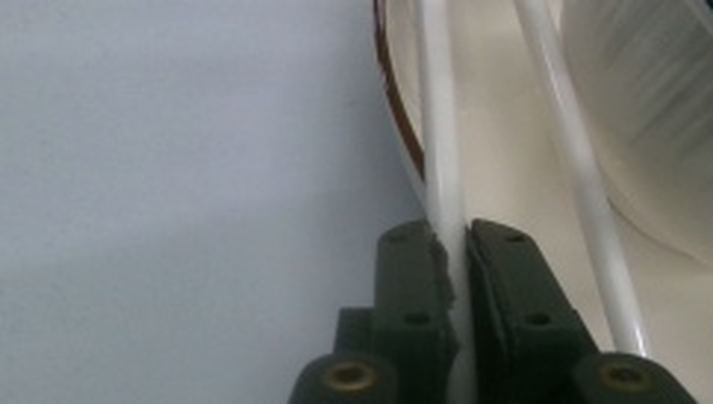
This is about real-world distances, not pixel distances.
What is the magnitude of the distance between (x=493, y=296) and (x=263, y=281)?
61 mm

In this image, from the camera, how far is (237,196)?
138 mm

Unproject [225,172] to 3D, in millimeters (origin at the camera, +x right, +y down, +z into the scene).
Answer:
(-28, -6, 140)

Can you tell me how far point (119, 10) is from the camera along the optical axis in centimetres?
15.4

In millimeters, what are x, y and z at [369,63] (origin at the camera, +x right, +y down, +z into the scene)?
(4, -36, 171)

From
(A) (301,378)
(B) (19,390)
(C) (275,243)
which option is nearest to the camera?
(A) (301,378)

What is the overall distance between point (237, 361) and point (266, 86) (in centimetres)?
6.8

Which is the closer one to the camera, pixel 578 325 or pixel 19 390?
pixel 578 325

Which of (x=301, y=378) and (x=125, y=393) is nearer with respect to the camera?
(x=301, y=378)

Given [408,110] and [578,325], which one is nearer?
[578,325]

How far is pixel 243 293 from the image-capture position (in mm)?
127

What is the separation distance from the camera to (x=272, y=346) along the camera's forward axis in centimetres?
12.3

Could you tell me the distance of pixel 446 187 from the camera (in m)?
0.106

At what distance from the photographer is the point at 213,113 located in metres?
0.147

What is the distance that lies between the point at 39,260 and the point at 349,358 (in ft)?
0.242

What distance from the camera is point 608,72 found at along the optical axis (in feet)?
0.386

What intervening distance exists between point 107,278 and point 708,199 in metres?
0.110

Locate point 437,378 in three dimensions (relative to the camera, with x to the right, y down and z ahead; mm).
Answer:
(10, 21, 73)

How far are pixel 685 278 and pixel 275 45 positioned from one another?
11.8cm

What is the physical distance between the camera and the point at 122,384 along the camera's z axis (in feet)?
0.366

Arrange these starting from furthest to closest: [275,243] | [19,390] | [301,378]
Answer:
[275,243]
[19,390]
[301,378]

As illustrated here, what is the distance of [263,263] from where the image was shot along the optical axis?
0.131 meters

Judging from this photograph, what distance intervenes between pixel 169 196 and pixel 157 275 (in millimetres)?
18
